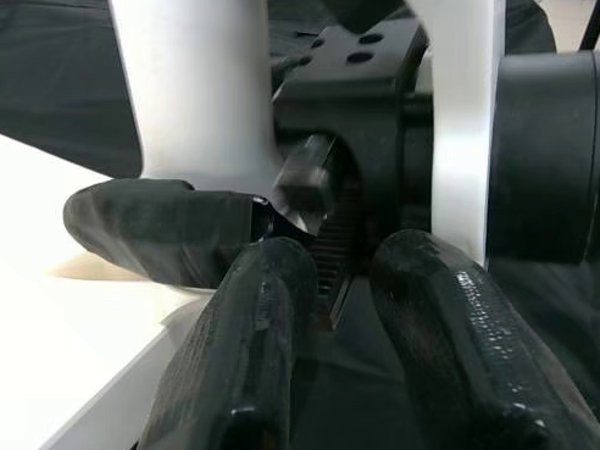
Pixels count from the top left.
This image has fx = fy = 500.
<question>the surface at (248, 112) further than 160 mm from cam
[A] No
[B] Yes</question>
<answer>[A] No</answer>
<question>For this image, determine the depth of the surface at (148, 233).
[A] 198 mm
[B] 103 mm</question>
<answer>[B] 103 mm</answer>
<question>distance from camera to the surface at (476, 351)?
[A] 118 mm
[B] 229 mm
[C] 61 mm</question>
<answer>[C] 61 mm</answer>
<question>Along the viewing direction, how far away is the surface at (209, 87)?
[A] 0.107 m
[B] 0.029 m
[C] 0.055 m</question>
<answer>[A] 0.107 m</answer>
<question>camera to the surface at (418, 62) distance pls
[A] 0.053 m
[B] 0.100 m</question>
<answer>[B] 0.100 m</answer>
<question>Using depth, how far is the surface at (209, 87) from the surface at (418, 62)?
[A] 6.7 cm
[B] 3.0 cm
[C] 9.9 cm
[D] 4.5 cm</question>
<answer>[D] 4.5 cm</answer>
